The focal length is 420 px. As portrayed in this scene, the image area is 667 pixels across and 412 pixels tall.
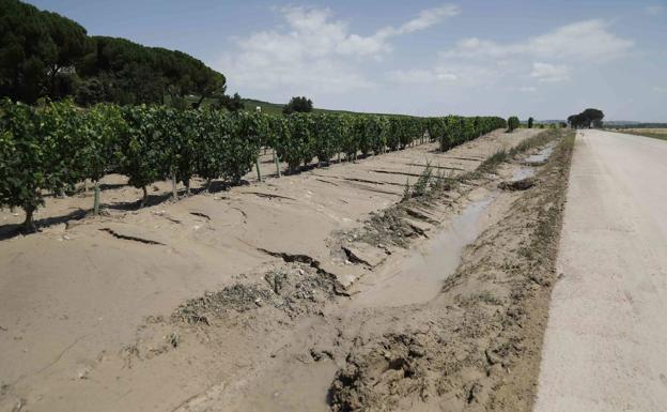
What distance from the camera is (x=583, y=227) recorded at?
9500 mm

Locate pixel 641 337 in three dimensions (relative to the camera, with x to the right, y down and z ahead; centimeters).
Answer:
(367, 156, 499)

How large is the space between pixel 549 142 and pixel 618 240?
43772 mm

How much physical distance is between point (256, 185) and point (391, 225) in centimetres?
550

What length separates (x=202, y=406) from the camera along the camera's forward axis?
178 inches

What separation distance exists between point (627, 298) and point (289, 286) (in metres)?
5.07

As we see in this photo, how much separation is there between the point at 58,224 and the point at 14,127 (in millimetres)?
2462

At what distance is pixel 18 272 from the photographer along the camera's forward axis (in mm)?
6309

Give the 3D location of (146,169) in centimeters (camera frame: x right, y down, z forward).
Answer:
(-497, -97, 1116)

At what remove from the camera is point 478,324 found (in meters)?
5.57

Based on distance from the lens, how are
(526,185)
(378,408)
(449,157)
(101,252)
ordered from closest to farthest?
(378,408) → (101,252) → (526,185) → (449,157)

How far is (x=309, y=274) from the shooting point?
24.6ft

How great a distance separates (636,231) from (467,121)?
3397cm

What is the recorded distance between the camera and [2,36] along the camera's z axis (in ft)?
103

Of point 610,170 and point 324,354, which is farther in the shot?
point 610,170

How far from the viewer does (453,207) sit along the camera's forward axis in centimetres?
1380

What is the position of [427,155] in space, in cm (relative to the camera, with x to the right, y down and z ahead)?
(618, -332, 2770)

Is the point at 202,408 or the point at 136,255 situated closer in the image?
the point at 202,408

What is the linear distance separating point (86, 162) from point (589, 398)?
406 inches

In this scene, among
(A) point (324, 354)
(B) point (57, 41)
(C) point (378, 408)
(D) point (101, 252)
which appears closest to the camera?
(C) point (378, 408)

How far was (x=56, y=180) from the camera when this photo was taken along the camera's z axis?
872 centimetres

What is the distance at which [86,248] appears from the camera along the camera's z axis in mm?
7164

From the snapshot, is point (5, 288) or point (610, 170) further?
point (610, 170)
